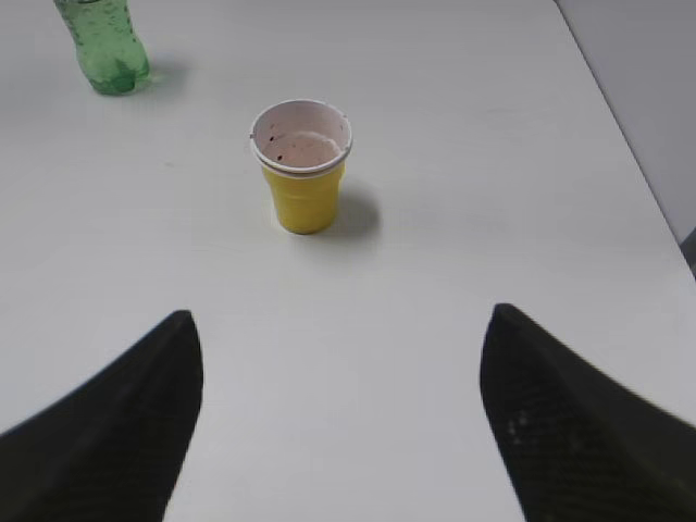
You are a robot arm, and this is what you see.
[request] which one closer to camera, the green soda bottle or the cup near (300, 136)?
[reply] The cup.
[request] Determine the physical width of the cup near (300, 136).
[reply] Around 6 centimetres.
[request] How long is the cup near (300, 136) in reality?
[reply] Around 9 centimetres.
